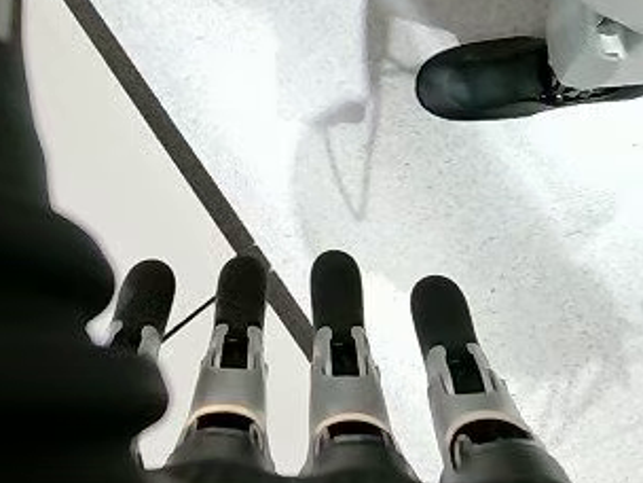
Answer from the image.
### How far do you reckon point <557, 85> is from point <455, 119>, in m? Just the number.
0.084

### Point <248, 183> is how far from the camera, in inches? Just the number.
25.2

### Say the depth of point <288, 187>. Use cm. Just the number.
63.4

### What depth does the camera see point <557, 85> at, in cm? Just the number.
54.7

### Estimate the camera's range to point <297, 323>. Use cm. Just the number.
64.3

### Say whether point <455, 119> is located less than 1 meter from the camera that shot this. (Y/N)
Y

